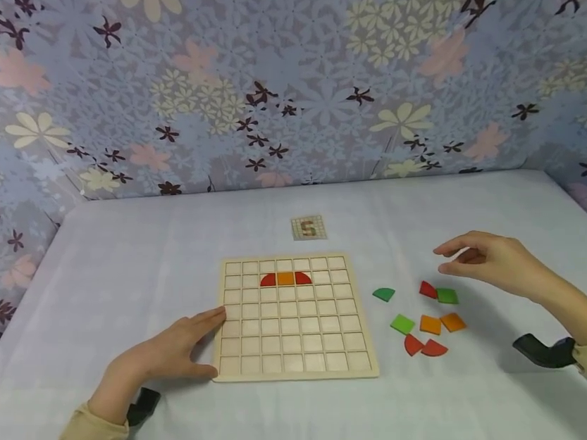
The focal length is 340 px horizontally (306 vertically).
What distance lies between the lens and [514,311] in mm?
528

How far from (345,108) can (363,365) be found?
0.421 m

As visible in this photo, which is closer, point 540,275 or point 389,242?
point 540,275

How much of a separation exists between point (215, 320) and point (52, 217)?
0.456 metres

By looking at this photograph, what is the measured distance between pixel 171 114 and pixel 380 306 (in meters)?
0.478

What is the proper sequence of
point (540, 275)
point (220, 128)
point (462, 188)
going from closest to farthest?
point (540, 275)
point (220, 128)
point (462, 188)

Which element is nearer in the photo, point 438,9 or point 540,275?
point 540,275

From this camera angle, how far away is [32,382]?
0.436 meters

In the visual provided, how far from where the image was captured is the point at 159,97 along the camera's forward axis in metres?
0.522

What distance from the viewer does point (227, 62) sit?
0.479 m

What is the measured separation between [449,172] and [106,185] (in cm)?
73.0

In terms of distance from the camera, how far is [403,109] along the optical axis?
22.31 inches

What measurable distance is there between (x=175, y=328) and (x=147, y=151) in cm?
37.4

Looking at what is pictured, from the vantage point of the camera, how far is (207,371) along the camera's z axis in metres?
0.438

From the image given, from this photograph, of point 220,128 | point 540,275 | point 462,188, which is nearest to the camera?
point 540,275

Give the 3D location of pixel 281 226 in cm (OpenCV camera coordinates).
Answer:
(-2.4, 1.4, 66.5)

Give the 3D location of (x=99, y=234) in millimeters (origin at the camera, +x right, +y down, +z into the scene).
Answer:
(-405, 33, 665)

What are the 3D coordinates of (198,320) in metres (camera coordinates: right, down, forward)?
(-0.135, 0.160, 0.470)

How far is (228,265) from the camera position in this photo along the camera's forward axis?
0.588m

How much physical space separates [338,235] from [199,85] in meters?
0.367

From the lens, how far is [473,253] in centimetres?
49.2

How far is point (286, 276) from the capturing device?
571 millimetres

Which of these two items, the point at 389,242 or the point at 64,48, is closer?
the point at 64,48
